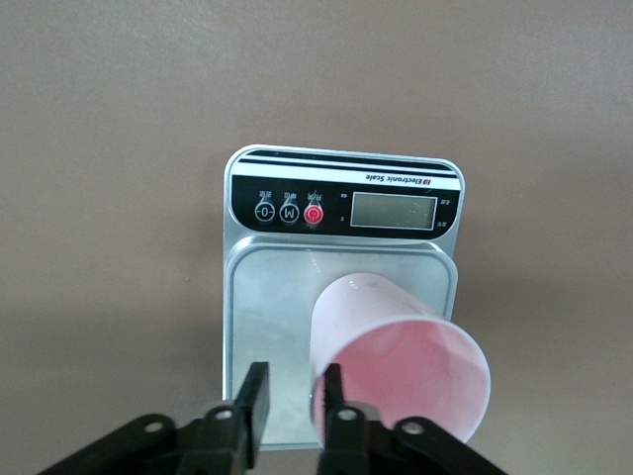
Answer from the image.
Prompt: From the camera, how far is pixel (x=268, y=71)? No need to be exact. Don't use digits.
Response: twenty-two centimetres

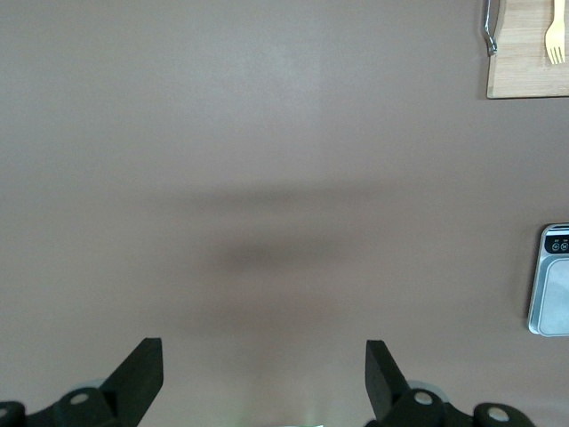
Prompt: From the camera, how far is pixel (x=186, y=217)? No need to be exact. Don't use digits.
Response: fifty-five centimetres

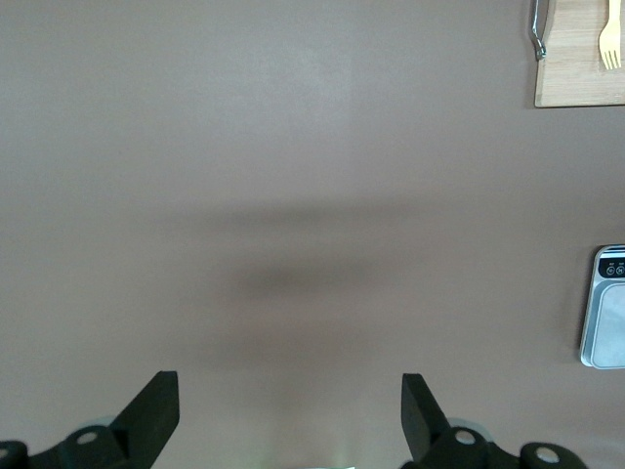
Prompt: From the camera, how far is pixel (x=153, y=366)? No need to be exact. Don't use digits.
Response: sixty centimetres

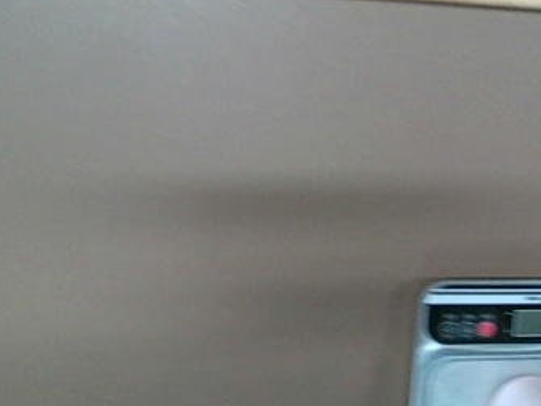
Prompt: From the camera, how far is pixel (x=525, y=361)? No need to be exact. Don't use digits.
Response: forty-five centimetres

